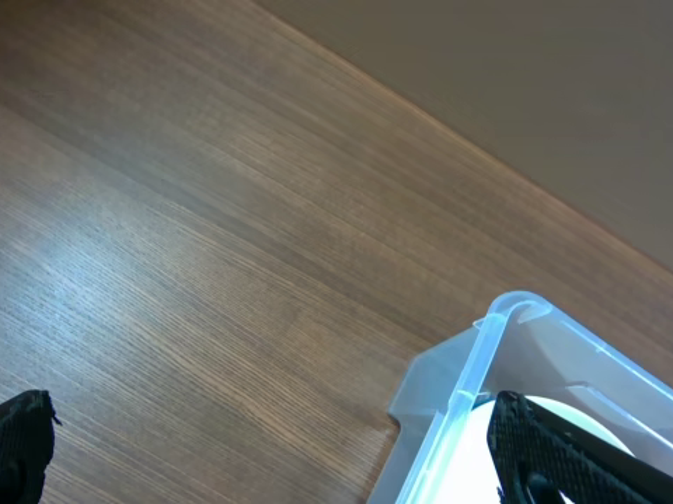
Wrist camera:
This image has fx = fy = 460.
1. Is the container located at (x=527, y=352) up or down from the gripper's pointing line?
Down.
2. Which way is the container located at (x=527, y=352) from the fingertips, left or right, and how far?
185 mm to the right.
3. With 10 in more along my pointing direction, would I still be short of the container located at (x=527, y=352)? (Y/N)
N.
